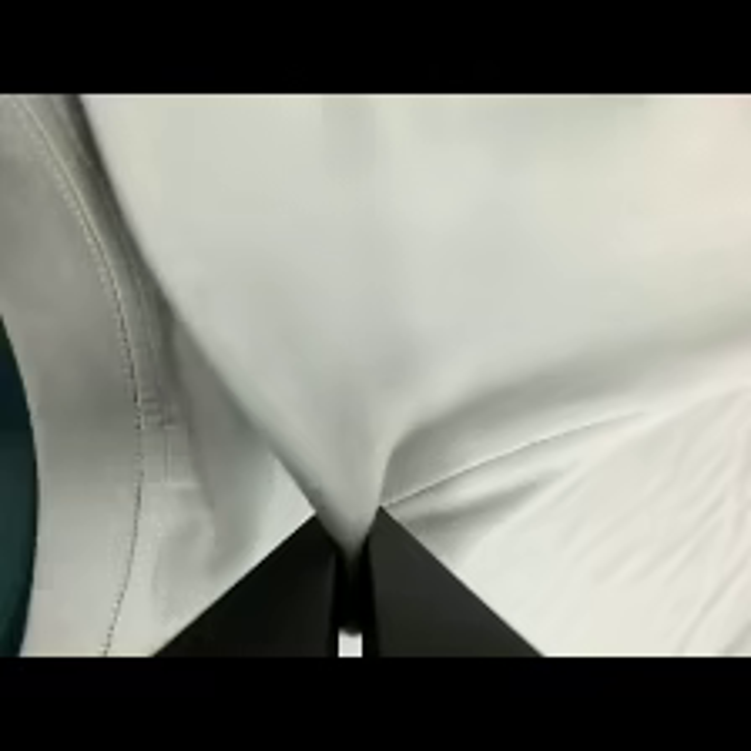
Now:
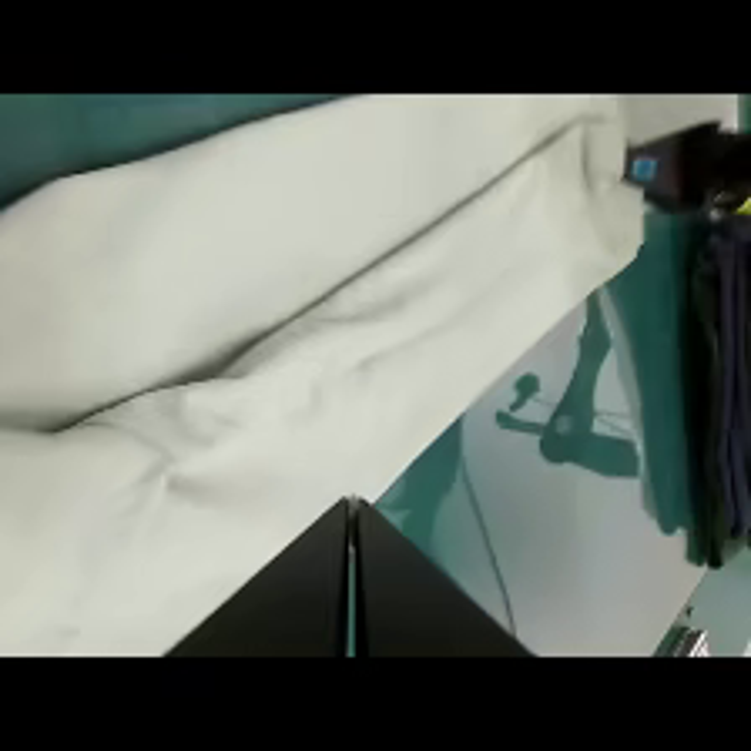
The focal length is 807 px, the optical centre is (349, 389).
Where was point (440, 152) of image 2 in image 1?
out of view
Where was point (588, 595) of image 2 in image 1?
out of view
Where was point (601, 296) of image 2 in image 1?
out of view
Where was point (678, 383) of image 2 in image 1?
out of view
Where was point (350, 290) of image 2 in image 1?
out of view
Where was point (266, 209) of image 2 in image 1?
out of view
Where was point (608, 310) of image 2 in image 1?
out of view
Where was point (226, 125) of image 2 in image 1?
out of view
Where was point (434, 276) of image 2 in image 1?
out of view
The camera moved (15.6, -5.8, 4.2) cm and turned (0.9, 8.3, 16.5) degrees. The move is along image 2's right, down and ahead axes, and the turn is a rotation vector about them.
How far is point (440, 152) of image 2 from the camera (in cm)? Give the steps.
Same point in image 1: out of view, so can't triangulate
Depth: about 45.3 cm
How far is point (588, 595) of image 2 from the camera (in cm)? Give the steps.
Same point in image 1: out of view, so can't triangulate
Depth: about 63.4 cm
